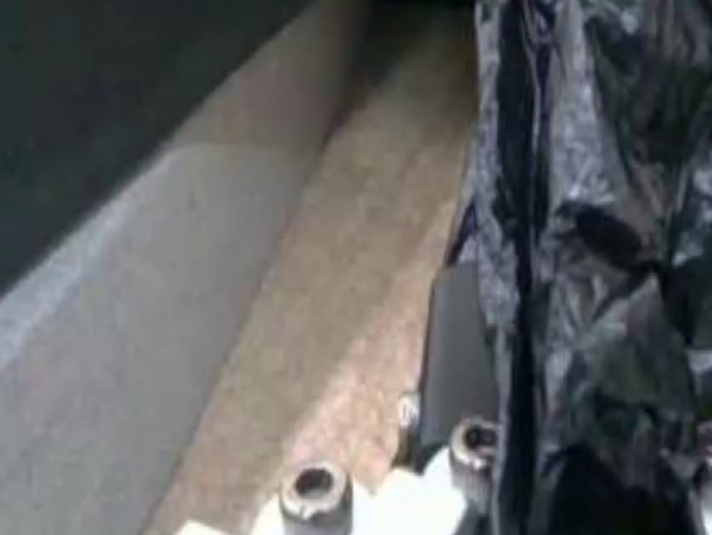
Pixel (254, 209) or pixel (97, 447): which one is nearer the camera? Pixel (97, 447), I think.
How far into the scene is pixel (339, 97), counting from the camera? Depth: 974 mm.
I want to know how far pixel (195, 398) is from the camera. About 645 mm from the camera.
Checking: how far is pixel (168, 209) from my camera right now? It's 584 mm away.
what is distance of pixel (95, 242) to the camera Close to 512 mm.
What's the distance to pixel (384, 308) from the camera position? 715 mm, roughly.
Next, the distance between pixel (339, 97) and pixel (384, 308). It's about 315 mm.
